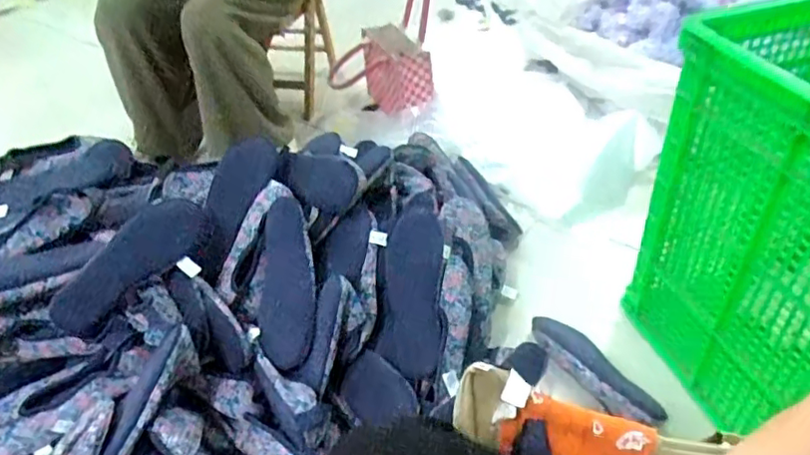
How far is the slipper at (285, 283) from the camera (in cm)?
94.4
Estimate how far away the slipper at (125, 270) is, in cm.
98.2
